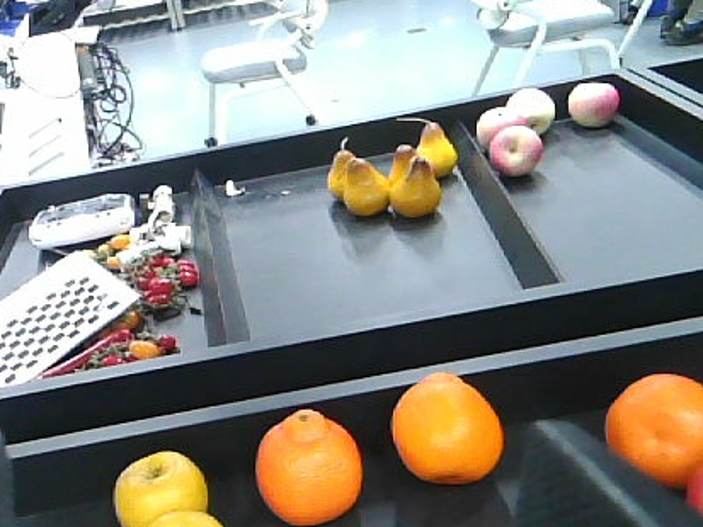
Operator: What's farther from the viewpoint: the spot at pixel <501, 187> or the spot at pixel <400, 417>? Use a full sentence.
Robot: In terms of distance to the camera, between the spot at pixel <501, 187> and the spot at pixel <400, 417> the larger belongs to the spot at pixel <501, 187>.
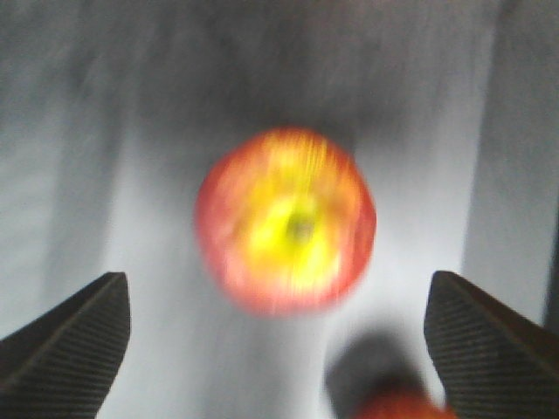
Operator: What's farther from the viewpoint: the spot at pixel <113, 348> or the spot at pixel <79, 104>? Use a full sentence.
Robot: In terms of distance to the camera, between the spot at pixel <113, 348> and the spot at pixel <79, 104> the larger belongs to the spot at pixel <79, 104>.
